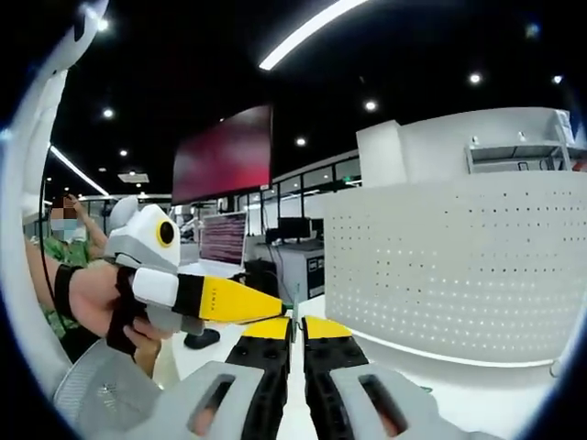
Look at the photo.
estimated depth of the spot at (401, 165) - 228.7 centimetres
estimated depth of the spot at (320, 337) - 7.9 centimetres
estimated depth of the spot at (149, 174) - 407.4 centimetres
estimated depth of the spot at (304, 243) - 312.5 centimetres
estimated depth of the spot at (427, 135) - 211.7 centimetres
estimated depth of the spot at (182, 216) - 518.3 centimetres
